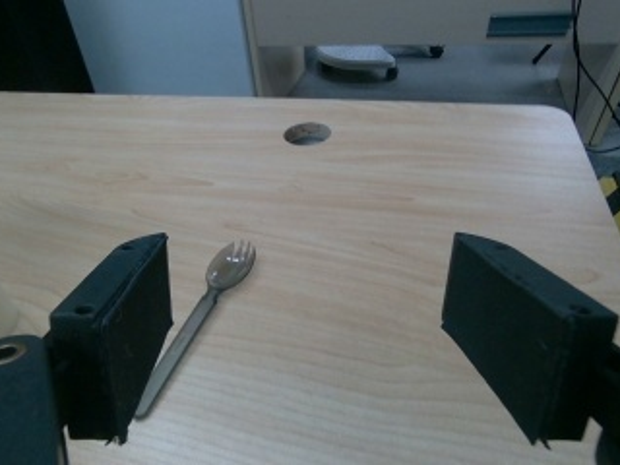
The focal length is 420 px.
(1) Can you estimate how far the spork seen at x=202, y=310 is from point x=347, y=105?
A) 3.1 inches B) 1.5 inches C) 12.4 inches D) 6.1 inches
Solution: C
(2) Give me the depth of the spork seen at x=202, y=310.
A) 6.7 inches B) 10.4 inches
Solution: B
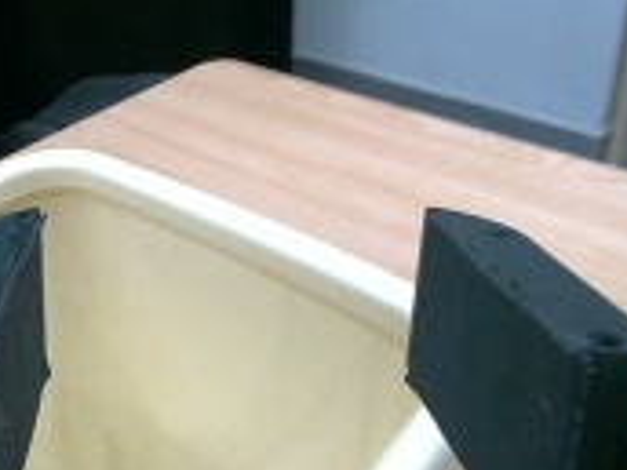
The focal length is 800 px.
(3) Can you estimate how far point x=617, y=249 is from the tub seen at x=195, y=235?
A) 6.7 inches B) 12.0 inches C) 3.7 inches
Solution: B
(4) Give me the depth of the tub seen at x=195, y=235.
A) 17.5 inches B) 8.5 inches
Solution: B
